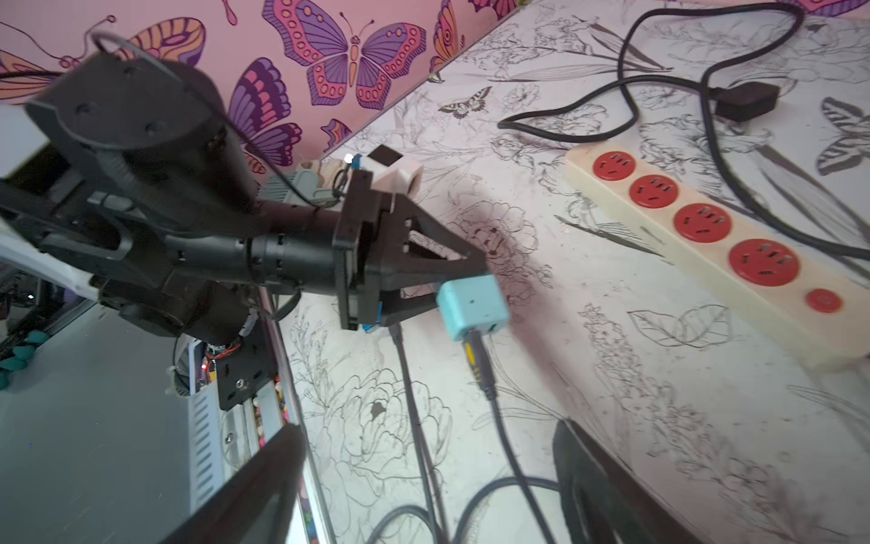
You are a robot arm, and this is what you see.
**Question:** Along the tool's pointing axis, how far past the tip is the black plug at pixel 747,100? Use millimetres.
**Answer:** Around 250 millimetres to go.

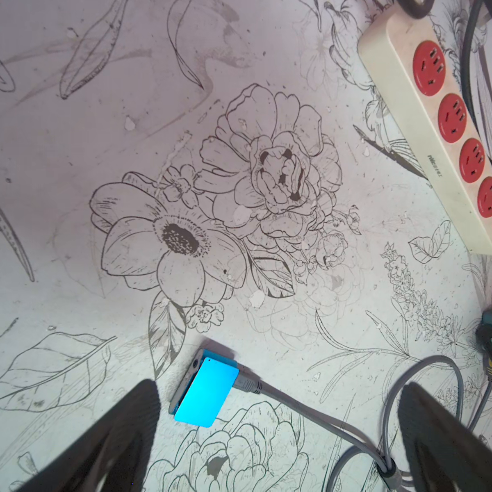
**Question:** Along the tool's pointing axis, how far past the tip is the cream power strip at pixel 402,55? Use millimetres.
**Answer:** Around 174 millimetres to go.

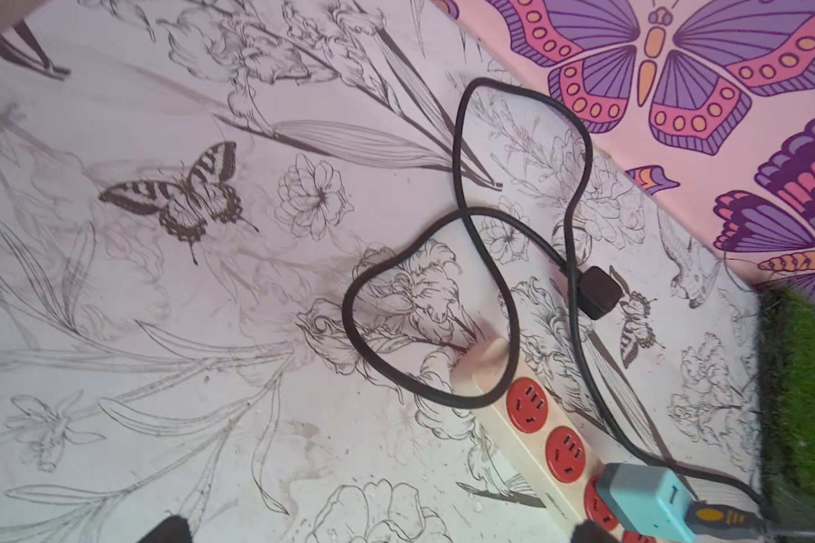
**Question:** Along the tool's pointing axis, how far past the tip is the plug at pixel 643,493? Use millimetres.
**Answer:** Around 111 millimetres to go.

